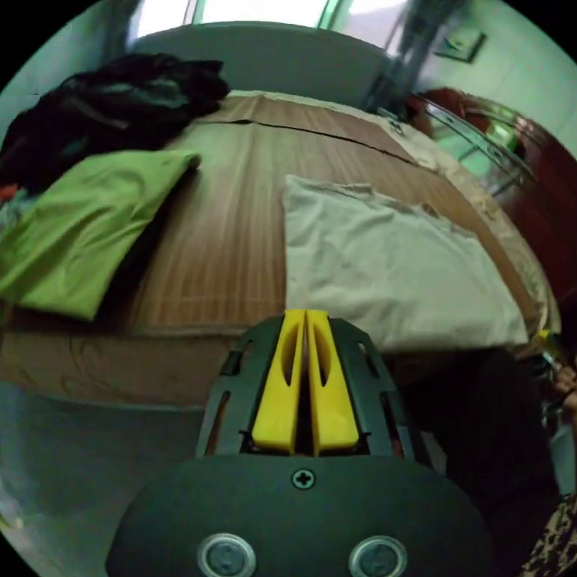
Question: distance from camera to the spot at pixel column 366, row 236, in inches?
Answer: Approximately 17.7 in

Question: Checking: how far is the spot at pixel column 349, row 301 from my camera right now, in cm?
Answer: Approximately 34.1 cm

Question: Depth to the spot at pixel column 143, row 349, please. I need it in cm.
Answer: Approximately 27.1 cm

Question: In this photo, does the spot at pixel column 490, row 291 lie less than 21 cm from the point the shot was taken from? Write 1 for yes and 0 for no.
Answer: 0

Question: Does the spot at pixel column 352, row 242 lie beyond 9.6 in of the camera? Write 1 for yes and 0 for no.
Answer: 1

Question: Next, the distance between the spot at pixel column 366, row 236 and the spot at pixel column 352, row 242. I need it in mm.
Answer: Approximately 53 mm

